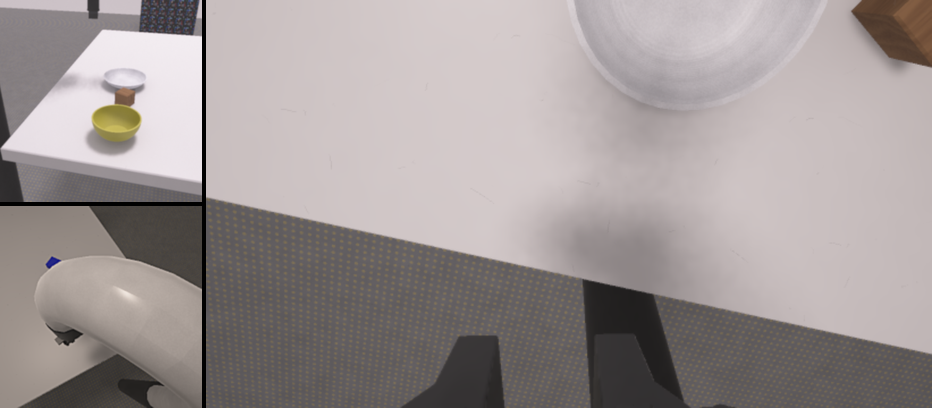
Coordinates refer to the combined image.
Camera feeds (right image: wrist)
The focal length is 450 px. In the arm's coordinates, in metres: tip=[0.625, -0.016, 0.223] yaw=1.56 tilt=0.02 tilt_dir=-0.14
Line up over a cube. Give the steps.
Cube: at (899, 27)
Spot straight below the gripper: (557, 144)
Gap right in the picture: about 0.148 m
Gap up in the picture: about 0.063 m
Picture right, in the arm's axes = (cos(yaw), sin(yaw)) = (cos(1.56), sin(1.56)) = (0.011, 1.000)
Picture up, in the arm's axes = (-sin(yaw), cos(yaw)) = (-1.000, 0.011)
Move = gap right * picture right + gap up * picture up = 0.148 * (0.011, 1.000) + 0.063 * (-1.000, 0.011) = (-0.061, 0.149) m
Target = tip + move = (0.625, -0.016) + (-0.061, 0.149) = (0.564, 0.133) m
Distance to move = sqrt((-0.061)^2 + 0.149^2) = 0.161 m
Already lined up (within 0.02 m)? 0.161 >= 0.02, so no
